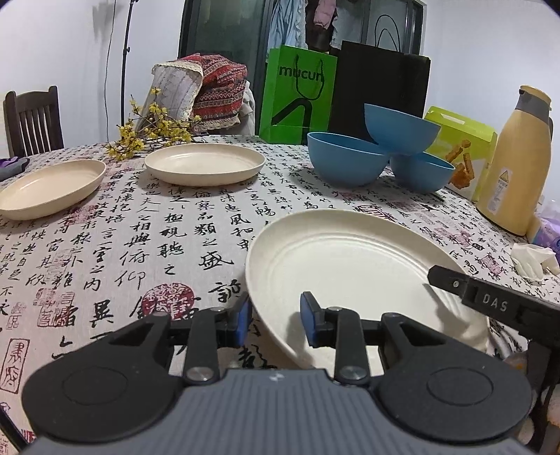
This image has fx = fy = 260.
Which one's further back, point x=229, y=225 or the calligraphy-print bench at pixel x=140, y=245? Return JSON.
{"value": "point x=229, y=225"}
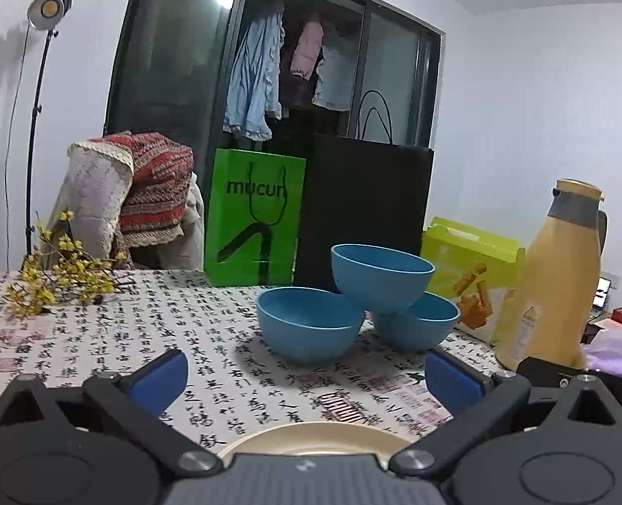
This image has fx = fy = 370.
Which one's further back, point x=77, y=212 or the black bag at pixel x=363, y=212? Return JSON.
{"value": "point x=77, y=212"}
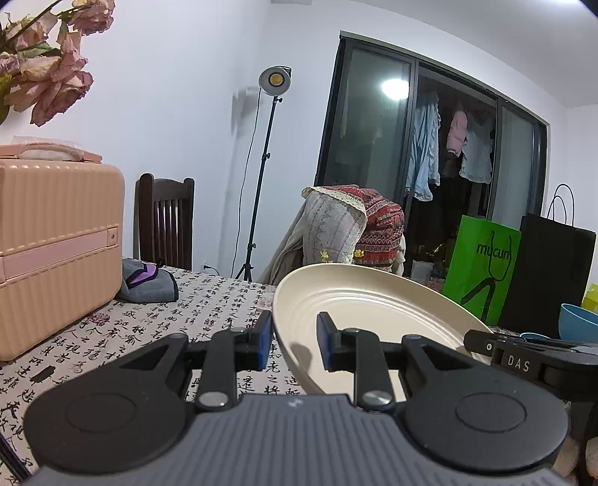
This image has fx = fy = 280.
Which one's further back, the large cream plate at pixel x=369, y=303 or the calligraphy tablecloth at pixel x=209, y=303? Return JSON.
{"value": "calligraphy tablecloth"}
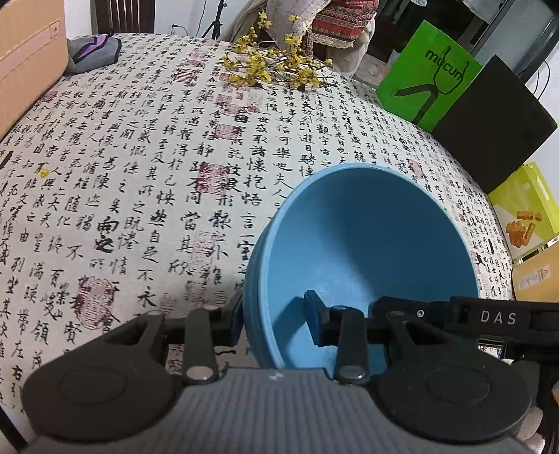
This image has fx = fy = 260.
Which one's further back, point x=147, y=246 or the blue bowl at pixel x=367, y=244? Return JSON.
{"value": "point x=147, y=246"}
